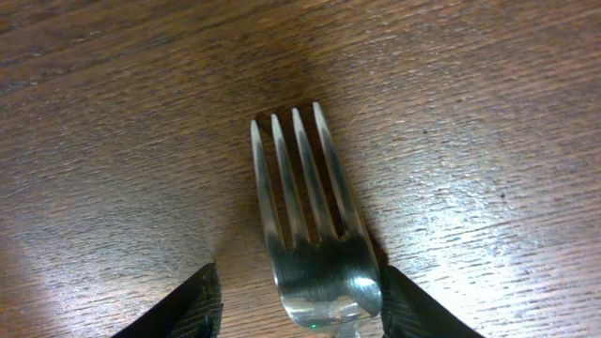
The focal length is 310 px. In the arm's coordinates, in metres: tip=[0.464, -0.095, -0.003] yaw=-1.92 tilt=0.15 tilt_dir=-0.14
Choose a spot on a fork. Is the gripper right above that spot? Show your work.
Fork: pixel (326, 275)
Going straight down, the gripper lands at: (297, 279)
Offset right in the image: about 0.008 m
Offset up in the image: about 0.011 m
Image right, in the arm's axes = (cos(yaw), sin(yaw)) = (cos(-1.92), sin(-1.92)) = (-0.342, -0.940)
Image up, in the arm's axes = (-sin(yaw), cos(yaw)) = (0.940, -0.342)
Move = offset right * image right + offset up * image up = 0.008 * (-0.342, -0.940) + 0.011 * (0.940, -0.342) = (0.008, -0.011) m
Target = tip + move = (0.464, -0.095) + (0.008, -0.011) = (0.472, -0.106) m
Length of the move = sqrt(0.008^2 + (-0.011)^2) = 0.014 m
Lined up (within 0.02 m)? 0.014 < 0.02, so yes
